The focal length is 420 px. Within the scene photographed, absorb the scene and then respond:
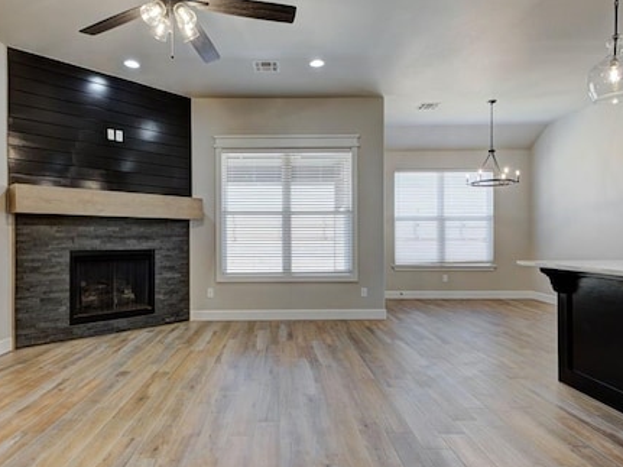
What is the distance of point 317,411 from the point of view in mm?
2661

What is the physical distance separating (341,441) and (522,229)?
23.8 ft

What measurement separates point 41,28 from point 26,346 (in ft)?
10.0

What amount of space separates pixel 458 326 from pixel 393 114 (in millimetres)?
3390

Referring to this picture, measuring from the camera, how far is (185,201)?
5.35 metres

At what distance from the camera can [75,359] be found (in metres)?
3.67

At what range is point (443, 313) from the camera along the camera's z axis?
258 inches

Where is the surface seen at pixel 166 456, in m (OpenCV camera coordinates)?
(-0.74, 1.14, 2.05)

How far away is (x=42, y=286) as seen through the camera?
4.16 meters

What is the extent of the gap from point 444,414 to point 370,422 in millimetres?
513

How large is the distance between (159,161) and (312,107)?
218cm

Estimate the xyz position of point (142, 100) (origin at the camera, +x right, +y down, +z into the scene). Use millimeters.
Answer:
(-2116, -1649, 5107)

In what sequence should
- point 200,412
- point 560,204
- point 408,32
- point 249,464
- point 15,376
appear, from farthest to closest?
point 560,204 → point 408,32 → point 15,376 → point 200,412 → point 249,464

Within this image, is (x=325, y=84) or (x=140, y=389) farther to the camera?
(x=325, y=84)

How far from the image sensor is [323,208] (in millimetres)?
5838

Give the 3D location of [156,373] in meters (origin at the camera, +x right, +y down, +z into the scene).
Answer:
(-1.29, 1.16, 3.33)

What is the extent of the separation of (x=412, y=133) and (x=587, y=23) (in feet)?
12.5

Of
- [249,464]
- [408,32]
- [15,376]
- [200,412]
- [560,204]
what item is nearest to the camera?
[249,464]

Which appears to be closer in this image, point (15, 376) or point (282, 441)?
point (282, 441)

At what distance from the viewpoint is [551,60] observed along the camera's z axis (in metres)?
4.88

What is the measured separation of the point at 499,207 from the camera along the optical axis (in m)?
8.30

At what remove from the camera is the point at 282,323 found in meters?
5.47

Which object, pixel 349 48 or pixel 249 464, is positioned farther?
pixel 349 48
